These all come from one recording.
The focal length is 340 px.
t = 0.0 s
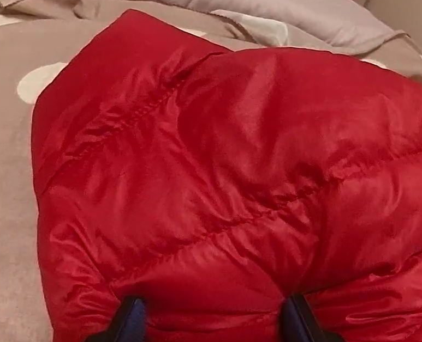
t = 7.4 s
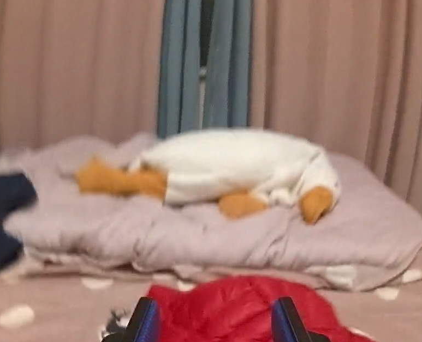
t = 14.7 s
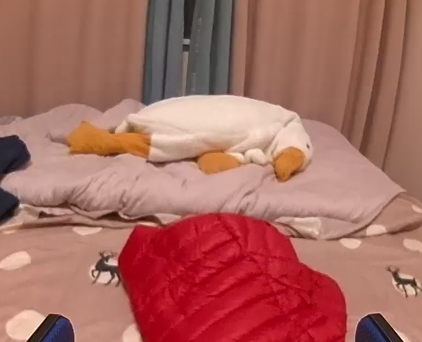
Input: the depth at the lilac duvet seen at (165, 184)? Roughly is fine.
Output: Approximately 0.80 m
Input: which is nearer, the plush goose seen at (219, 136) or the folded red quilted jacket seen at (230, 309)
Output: The folded red quilted jacket
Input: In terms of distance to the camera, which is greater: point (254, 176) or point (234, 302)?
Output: Point (254, 176)
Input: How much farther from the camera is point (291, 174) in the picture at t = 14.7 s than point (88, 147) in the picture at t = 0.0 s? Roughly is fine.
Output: 0.78 m
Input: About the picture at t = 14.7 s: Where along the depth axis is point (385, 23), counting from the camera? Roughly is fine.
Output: Approximately 1.48 m
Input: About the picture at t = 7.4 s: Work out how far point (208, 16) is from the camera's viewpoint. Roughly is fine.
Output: Approximately 1.46 m
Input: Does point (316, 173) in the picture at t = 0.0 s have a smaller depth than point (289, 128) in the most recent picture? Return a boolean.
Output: True
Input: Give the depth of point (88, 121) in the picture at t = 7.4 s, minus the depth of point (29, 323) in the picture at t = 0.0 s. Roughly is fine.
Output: 1.45 m
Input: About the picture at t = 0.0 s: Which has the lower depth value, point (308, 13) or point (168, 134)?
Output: Point (168, 134)
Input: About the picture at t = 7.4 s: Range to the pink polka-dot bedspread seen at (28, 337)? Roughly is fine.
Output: Approximately 0.39 m
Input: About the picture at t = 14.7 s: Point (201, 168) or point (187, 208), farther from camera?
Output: Point (201, 168)
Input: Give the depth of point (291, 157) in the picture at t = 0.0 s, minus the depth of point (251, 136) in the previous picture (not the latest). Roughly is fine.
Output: -0.92 m
